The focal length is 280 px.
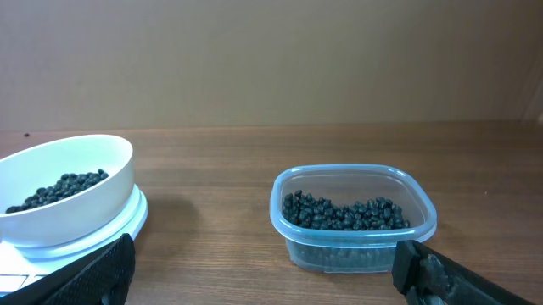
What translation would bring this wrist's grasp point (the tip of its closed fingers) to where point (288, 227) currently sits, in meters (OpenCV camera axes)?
(0.018, 0.035, 0.158)

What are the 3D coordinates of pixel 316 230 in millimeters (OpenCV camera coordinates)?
(43, 71, 246)

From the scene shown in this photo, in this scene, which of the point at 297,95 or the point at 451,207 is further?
the point at 297,95

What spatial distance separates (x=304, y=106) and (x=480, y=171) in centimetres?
33.9

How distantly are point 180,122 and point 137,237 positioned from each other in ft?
1.13

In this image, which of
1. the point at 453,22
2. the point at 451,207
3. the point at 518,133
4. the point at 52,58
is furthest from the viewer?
the point at 52,58

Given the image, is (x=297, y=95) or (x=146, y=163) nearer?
(x=146, y=163)

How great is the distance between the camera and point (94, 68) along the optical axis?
58.6 centimetres

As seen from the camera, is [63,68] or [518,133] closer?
[518,133]

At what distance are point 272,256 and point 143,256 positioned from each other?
15.2 cm

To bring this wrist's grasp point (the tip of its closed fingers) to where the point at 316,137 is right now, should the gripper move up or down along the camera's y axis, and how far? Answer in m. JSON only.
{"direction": "up", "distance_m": 0.064}

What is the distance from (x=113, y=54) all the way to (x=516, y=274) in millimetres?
727

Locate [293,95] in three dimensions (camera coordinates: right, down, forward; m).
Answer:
(0.053, -0.123, 0.595)

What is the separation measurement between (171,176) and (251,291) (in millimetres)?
259

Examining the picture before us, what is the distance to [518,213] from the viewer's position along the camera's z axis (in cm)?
35.6

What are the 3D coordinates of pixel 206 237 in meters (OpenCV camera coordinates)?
(-0.078, 0.107, 0.344)

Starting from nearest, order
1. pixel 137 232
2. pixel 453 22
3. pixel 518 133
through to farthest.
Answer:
pixel 137 232 < pixel 453 22 < pixel 518 133

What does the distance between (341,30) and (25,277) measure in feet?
1.92

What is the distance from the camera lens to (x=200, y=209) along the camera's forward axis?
0.39 meters

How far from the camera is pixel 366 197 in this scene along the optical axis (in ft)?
1.14

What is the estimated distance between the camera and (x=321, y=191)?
1.139 ft

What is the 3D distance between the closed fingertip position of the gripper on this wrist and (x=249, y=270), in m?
0.23

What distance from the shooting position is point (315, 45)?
21.32 inches

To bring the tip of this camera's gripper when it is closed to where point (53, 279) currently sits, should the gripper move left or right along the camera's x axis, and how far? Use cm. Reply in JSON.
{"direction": "left", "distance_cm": 5.0}

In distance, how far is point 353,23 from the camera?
20.41 inches

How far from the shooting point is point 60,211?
0.26 metres

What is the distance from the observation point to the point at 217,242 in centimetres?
33.6
